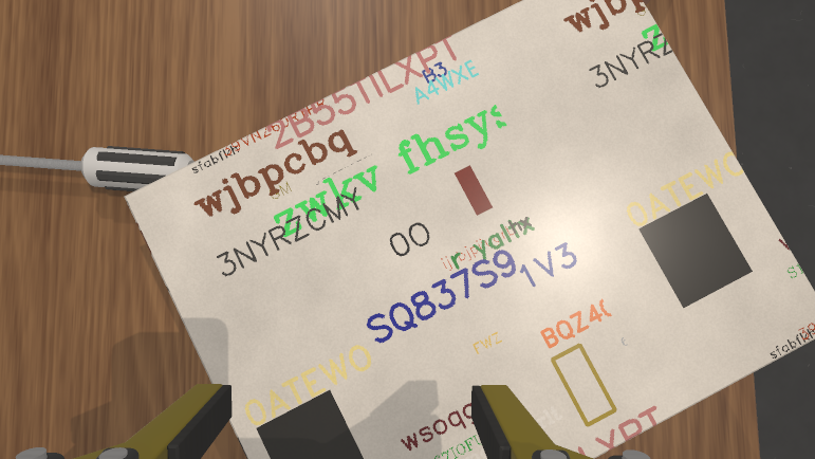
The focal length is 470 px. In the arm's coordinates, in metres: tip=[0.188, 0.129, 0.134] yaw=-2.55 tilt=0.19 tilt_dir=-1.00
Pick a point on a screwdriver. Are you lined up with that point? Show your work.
Screwdriver: at (98, 165)
Where the gripper would land: (359, 377)
Offset right in the image ≈ -0.138 m
Offset up in the image ≈ 0.095 m
Image right, in the arm's axes = (cos(yaw), sin(yaw)) = (cos(-2.55), sin(-2.55)) = (-0.830, -0.558)
Image up, in the arm's axes = (-sin(yaw), cos(yaw)) = (0.558, -0.830)
Move = offset right * image right + offset up * image up = -0.138 * (-0.830, -0.558) + 0.095 * (0.558, -0.830) = (0.168, -0.002) m
Goal = tip + move = (0.188, 0.129) + (0.168, -0.002) = (0.356, 0.127) m
Length of the move = sqrt(0.168^2 + (-0.002)^2) = 0.168 m
Lined up (within 0.02 m)? 0.168 >= 0.02, so no
